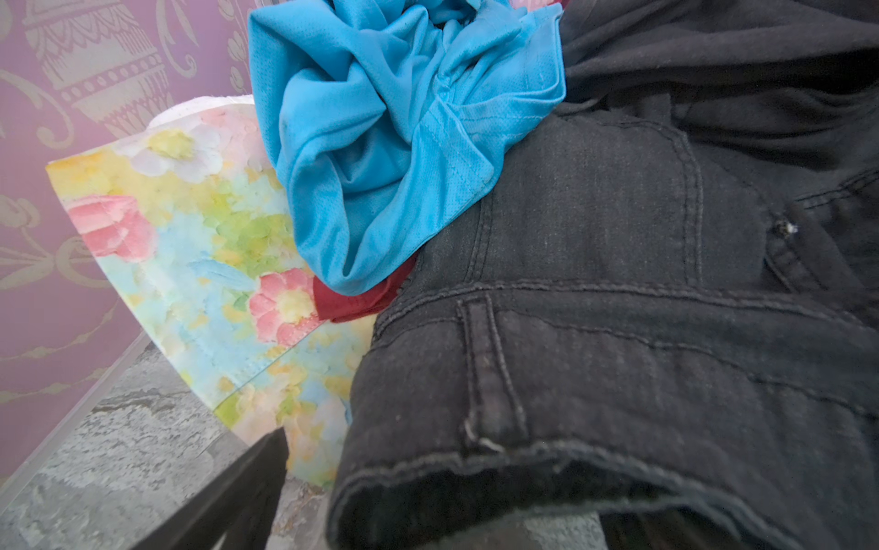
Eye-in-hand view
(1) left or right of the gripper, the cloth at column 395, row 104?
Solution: left
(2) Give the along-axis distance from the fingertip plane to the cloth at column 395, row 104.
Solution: approximately 109 mm
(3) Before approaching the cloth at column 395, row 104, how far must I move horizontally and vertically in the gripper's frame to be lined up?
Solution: left by 18 mm, then up by 88 mm
